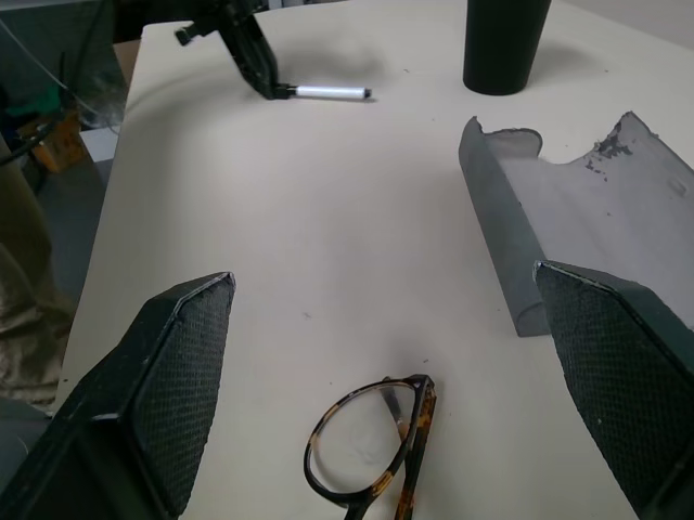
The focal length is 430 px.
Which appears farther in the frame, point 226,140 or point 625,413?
point 226,140

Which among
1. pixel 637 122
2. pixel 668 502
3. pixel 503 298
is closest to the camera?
pixel 668 502

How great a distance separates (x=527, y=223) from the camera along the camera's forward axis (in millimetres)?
211

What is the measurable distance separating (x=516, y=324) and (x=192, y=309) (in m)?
0.17

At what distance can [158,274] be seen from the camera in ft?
0.82

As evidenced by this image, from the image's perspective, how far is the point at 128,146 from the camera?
0.37 metres

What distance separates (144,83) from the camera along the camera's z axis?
466 millimetres

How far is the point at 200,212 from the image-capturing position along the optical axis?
290 millimetres

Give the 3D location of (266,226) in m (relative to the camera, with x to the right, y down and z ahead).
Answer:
(-0.049, -0.020, 0.274)

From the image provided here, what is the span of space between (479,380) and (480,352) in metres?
0.01

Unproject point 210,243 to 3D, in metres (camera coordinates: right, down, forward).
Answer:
(-0.082, -0.010, 0.267)

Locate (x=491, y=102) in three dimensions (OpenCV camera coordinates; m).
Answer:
(0.133, -0.141, 0.384)

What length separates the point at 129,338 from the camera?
0.07m

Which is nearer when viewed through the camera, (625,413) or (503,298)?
(625,413)

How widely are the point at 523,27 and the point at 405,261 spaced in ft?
0.84

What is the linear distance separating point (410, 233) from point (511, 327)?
0.08m

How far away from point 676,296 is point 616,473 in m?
0.18

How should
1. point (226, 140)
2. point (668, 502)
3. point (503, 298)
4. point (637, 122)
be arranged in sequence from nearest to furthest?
point (668, 502)
point (503, 298)
point (637, 122)
point (226, 140)

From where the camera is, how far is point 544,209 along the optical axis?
0.882ft

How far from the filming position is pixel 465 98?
394 mm

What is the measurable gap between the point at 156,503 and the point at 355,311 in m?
0.16

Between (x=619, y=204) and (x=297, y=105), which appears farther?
(x=297, y=105)

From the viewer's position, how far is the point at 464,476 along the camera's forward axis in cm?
15.7
